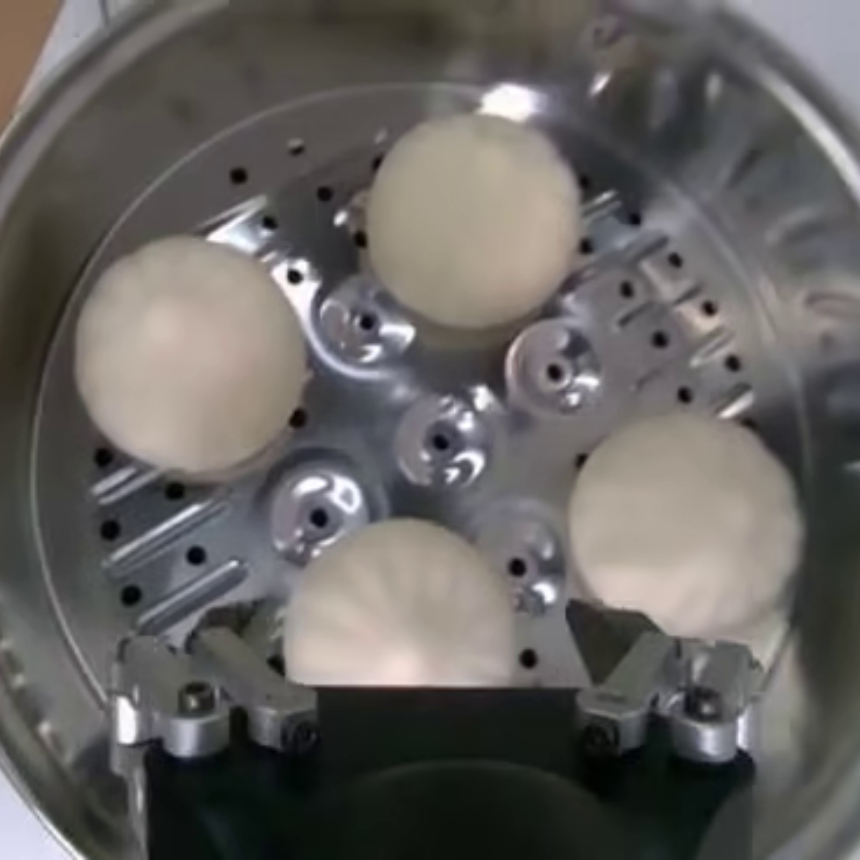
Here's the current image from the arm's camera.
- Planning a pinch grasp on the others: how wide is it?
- 0.071 m
